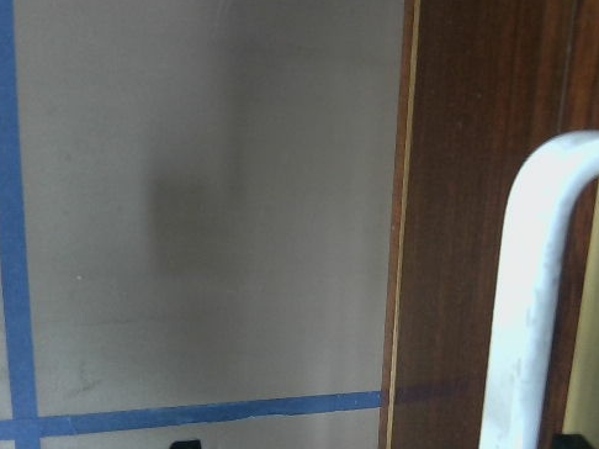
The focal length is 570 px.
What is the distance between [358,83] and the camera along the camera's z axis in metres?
0.261

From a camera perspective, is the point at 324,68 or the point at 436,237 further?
the point at 324,68

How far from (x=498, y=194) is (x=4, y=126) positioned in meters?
0.189

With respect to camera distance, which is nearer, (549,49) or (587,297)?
(587,297)

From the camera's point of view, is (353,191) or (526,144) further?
(353,191)

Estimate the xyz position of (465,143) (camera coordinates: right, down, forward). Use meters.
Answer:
(0.061, -0.030, 0.210)

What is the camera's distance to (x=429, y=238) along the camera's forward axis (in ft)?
0.785

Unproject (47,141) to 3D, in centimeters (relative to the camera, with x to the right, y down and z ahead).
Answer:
(-10.1, -3.3, 23.6)

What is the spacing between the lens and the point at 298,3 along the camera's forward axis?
0.248m

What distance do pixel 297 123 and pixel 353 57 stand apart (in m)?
0.039

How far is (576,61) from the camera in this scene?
0.153 metres

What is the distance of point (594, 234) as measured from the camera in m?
0.138

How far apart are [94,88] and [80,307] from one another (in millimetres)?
93

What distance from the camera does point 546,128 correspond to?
16.5 cm

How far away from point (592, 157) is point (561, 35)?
0.201ft

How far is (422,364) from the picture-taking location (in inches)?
9.83

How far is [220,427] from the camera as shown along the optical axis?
0.918ft
